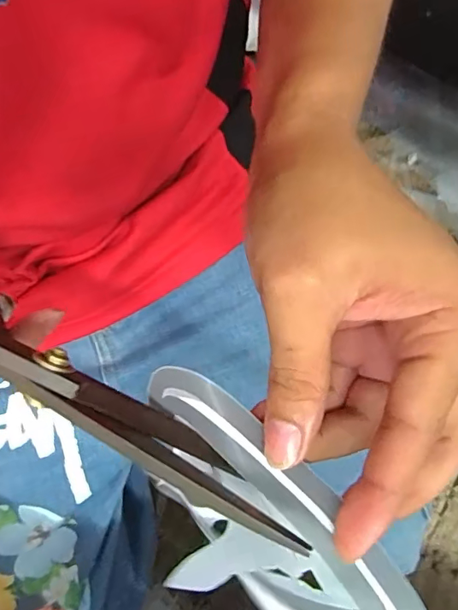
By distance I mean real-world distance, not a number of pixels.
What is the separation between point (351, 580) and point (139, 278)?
267 mm

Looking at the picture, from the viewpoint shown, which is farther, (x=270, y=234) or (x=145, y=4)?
(x=145, y=4)

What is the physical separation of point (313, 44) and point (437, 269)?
11.3cm

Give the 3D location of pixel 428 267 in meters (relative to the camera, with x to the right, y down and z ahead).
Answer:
(0.061, -0.011, 0.158)

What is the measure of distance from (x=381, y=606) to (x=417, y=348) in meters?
0.081

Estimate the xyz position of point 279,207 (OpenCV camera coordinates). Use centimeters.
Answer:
(1.6, -3.1, 16.2)

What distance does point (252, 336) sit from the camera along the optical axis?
0.410 metres

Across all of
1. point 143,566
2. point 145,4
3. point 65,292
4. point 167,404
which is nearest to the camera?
point 167,404

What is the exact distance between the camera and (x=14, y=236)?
30.3 cm

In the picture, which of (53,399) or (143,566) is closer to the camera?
(53,399)

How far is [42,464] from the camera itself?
39.0 cm

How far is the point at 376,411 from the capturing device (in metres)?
0.189

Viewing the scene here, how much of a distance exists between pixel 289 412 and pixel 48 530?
310mm

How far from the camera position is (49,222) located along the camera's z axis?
0.313 m

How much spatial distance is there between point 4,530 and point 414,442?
0.352 m

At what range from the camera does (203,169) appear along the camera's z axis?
1.264ft

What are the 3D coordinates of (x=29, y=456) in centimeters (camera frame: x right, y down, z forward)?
(-15.7, 11.9, 38.8)

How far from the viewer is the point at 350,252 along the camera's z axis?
154 mm

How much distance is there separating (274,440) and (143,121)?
22.2cm

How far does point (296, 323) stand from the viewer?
157 millimetres

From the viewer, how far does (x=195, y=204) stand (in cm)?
38.3

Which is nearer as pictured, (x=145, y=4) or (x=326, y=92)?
(x=326, y=92)

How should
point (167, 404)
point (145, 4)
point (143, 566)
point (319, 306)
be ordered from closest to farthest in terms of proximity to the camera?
1. point (319, 306)
2. point (167, 404)
3. point (145, 4)
4. point (143, 566)
